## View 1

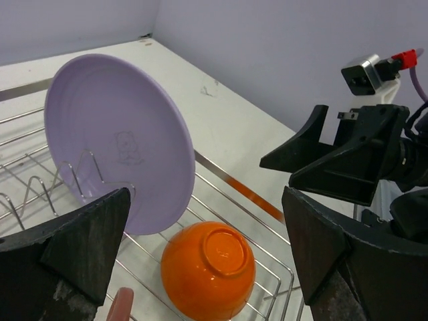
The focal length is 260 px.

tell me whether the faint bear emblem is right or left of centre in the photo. left
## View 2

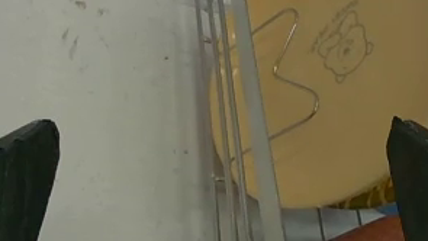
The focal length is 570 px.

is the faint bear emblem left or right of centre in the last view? right
